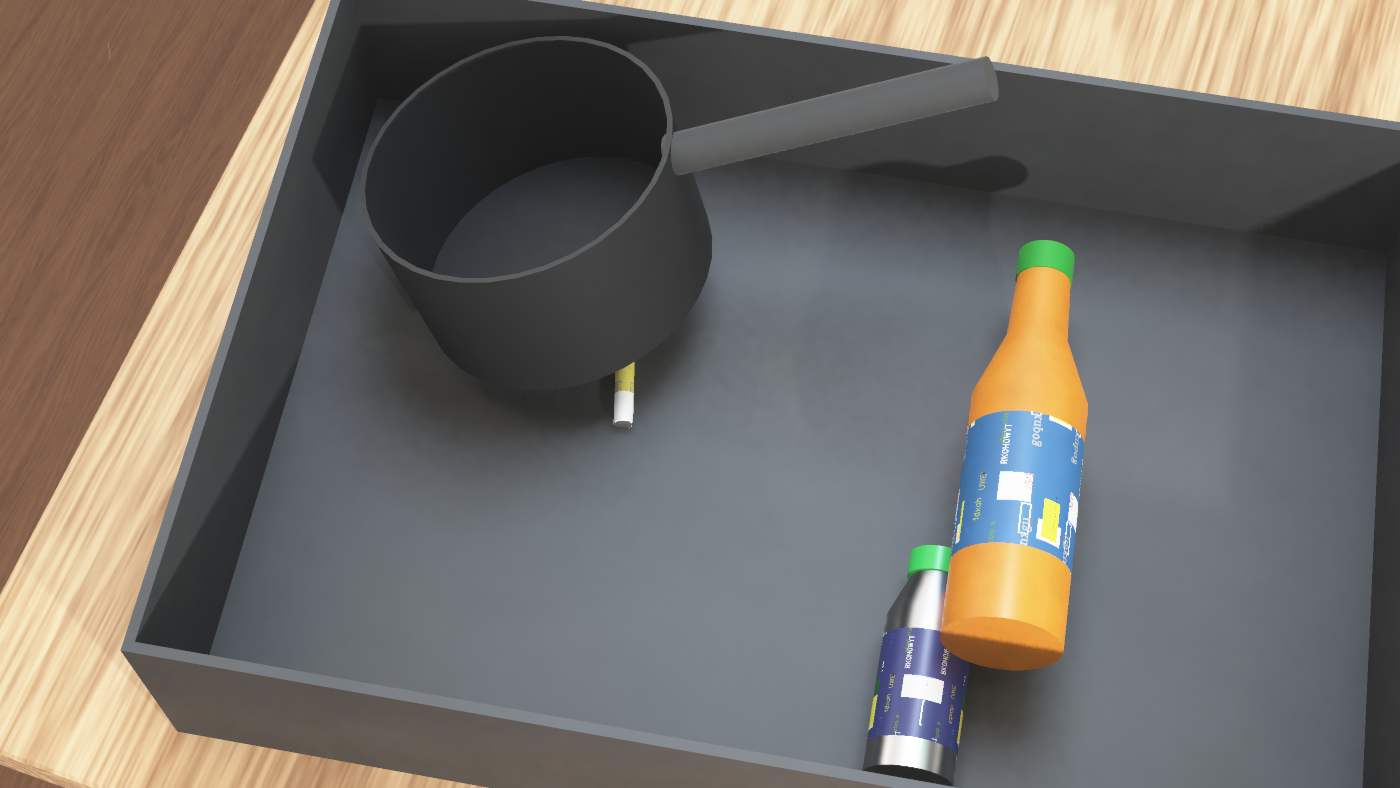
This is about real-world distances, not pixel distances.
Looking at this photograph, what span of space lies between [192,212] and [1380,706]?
1.479 metres

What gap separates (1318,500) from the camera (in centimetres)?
114.8

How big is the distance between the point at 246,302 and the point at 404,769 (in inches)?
9.74

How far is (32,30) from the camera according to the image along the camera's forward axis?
2323mm

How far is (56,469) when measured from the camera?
2086 mm

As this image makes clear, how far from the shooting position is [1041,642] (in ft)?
3.392

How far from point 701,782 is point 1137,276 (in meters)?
0.406

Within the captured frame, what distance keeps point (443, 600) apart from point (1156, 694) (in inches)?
14.64

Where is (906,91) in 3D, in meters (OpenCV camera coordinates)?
(0.100, -0.146, 1.037)

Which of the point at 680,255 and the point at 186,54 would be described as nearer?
the point at 680,255

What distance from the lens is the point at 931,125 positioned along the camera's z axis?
1.187 meters

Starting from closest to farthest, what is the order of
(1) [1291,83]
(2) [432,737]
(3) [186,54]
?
(2) [432,737] < (1) [1291,83] < (3) [186,54]

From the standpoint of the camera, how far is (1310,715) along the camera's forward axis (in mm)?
1094

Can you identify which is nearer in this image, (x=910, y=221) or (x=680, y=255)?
(x=680, y=255)

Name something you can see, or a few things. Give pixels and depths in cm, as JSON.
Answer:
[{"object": "battery", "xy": [624, 397], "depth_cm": 116.4}]

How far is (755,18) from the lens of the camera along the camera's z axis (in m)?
1.295

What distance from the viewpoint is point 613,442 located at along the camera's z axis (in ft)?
3.817

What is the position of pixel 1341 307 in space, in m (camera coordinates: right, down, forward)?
(0.359, -0.048, 1.201)
